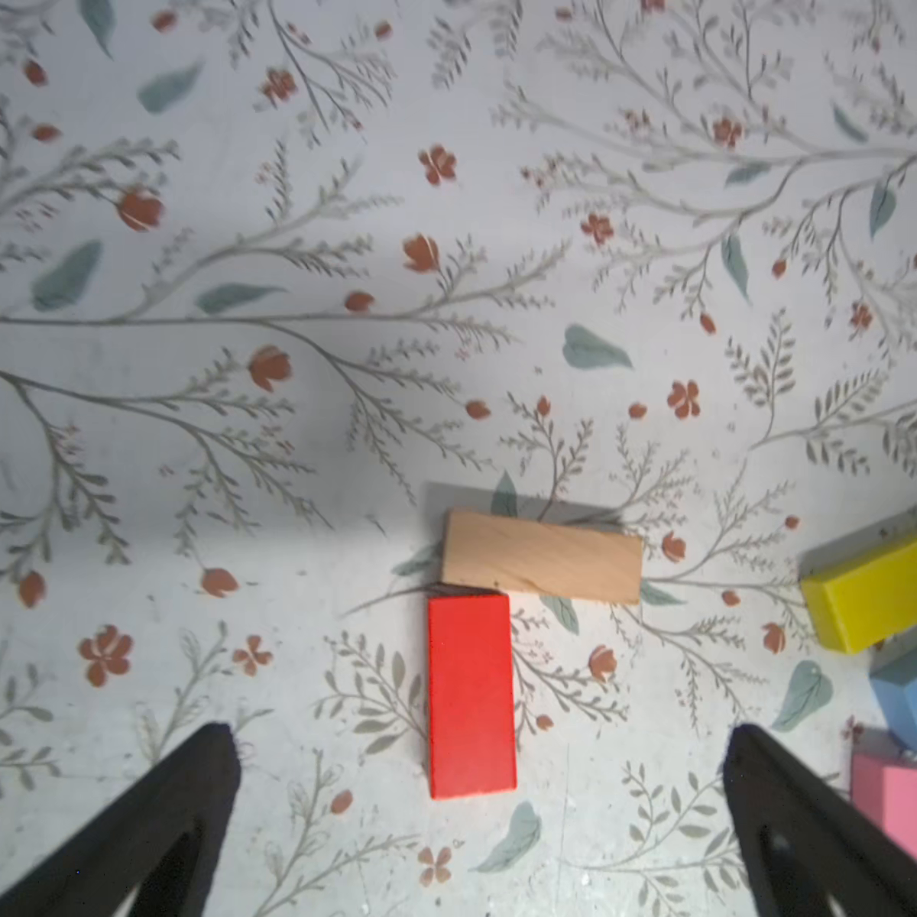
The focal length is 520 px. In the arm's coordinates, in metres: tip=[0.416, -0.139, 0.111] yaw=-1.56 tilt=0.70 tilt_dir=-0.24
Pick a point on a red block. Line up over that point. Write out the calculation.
Red block: at (471, 694)
Where the gripper would land: (428, 667)
Error right in the image ≈ 0.015 m
Error up in the image ≈ -0.009 m
Image right, in the arm's axes = (cos(yaw), sin(yaw)) = (cos(-1.56), sin(-1.56)) = (0.011, -1.000)
Image up, in the arm's axes = (-sin(yaw), cos(yaw)) = (1.000, 0.011)
Move = error right × image right + error up × image up = 0.015 × (0.011, -1.000) + (-0.009) × (1.000, 0.011) = (-0.009, -0.015) m
Goal = tip + move = (0.416, -0.139) + (-0.009, -0.015) = (0.407, -0.154) m
Distance to move = √((-0.009)² + (-0.015)²) = 0.017 m
Lined up before the move (within 0.02 m)? 0.017 < 0.02, so yes
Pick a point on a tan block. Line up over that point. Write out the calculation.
Tan block: at (542, 566)
Where the gripper would land: (428, 667)
Error right in the image ≈ 0.041 m
Error up in the image ≈ 0.031 m
Image right, in the arm's axes = (cos(yaw), sin(yaw)) = (cos(-1.56), sin(-1.56)) = (0.011, -1.000)
Image up, in the arm's axes = (-sin(yaw), cos(yaw)) = (1.000, 0.011)
Move = error right × image right + error up × image up = 0.041 × (0.011, -1.000) + 0.031 × (1.000, 0.011) = (0.031, -0.041) m
Goal = tip + move = (0.416, -0.139) + (0.031, -0.041) = (0.447, -0.180) m
Distance to move = √(0.031² + (-0.041)²) = 0.051 m
Lined up before the move (within 0.02 m)? 0.051 ≥ 0.02, so no
